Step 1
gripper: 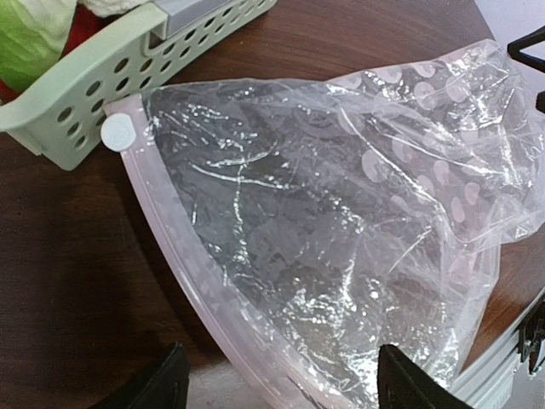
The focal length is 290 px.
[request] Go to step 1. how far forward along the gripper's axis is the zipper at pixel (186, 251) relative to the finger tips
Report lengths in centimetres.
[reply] 2.8 centimetres
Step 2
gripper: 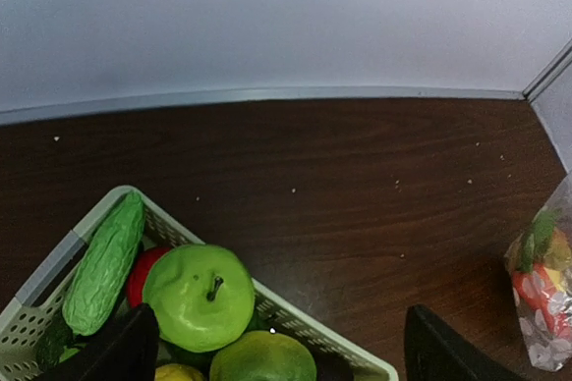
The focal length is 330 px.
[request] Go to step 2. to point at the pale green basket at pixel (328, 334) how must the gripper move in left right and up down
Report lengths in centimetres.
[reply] 3.8 centimetres right, then 13.6 centimetres down
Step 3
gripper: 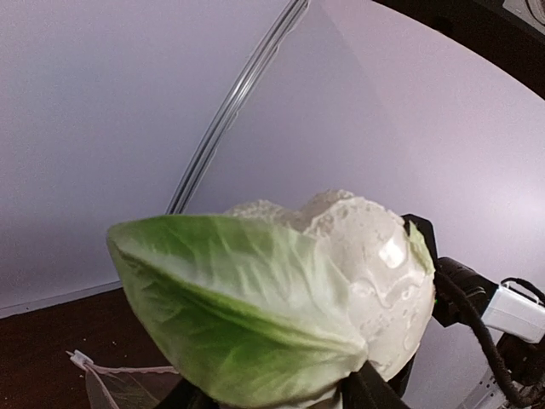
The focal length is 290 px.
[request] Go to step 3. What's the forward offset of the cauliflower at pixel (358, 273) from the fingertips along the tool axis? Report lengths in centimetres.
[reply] 0.6 centimetres
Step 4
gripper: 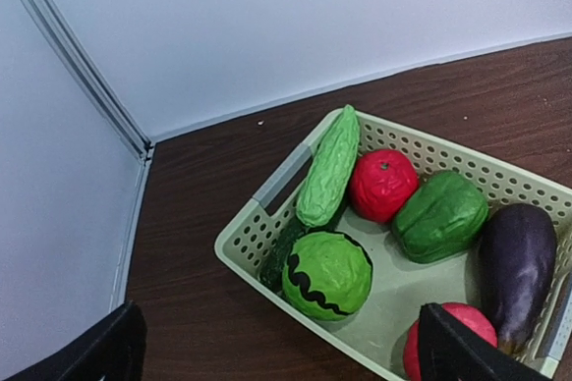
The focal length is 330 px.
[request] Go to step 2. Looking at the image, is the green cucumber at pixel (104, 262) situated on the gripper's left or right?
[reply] Left
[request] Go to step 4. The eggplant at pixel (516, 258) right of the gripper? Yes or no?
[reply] Yes
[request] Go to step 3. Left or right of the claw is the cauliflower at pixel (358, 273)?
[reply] Right
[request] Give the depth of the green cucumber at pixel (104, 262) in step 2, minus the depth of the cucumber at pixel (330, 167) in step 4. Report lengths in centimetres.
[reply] -8.8 centimetres
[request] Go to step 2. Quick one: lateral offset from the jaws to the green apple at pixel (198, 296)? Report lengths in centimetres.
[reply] 5.0 centimetres left
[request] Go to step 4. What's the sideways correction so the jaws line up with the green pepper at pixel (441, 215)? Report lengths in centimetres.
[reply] 14.0 centimetres right
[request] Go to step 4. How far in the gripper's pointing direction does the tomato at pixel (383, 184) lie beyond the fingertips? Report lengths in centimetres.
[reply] 20.0 centimetres
